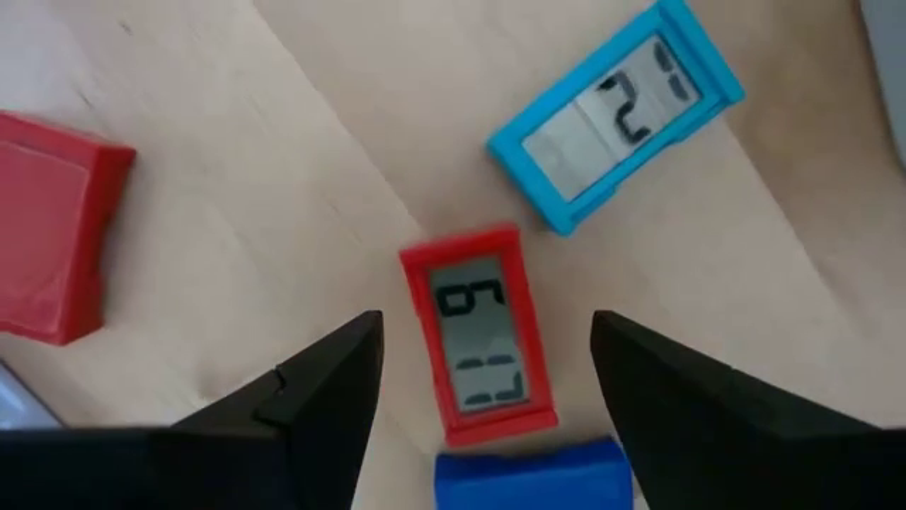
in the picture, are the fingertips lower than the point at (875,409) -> no
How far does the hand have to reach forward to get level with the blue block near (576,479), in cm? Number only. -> 1
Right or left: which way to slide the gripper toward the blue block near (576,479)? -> right
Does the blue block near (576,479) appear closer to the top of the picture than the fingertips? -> no
